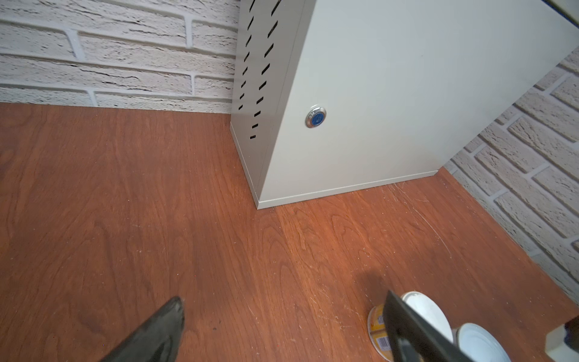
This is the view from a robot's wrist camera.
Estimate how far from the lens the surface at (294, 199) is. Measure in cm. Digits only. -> 37.9
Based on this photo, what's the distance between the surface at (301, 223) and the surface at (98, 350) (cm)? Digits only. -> 28.5
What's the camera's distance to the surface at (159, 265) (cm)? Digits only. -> 26.3
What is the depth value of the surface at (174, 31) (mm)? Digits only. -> 370
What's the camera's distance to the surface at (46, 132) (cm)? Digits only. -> 33.2
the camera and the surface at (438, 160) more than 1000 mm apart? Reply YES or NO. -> NO.
